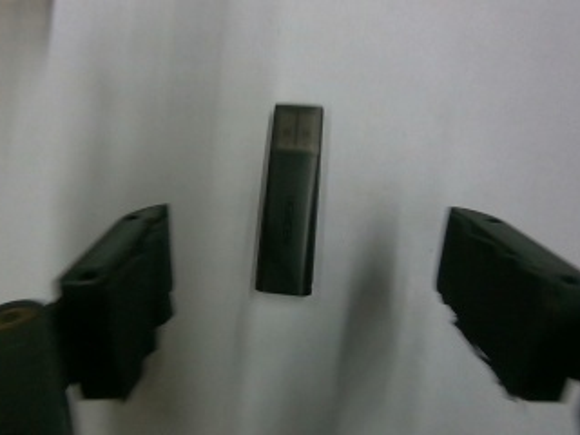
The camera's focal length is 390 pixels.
From the look of it, point (432, 368) is 0.13 meters from the camera.
Along the camera's viewing axis, the small black stick @ (290, 200) is 0.13 meters out.
As the crow flies, the small black stick @ (290, 200) to point (363, 154) is 0.03 meters.
Between point (473, 310) and point (363, 154), the one that comes first in depth is point (473, 310).
Point (55, 164) is at a depth of 0.14 meters.
Point (579, 33) is at a depth of 0.13 meters.
As the crow flies, point (575, 29) to point (82, 66) is 0.16 meters.
The real-world distance between point (432, 368) and point (473, 310) is approximately 0.05 meters.
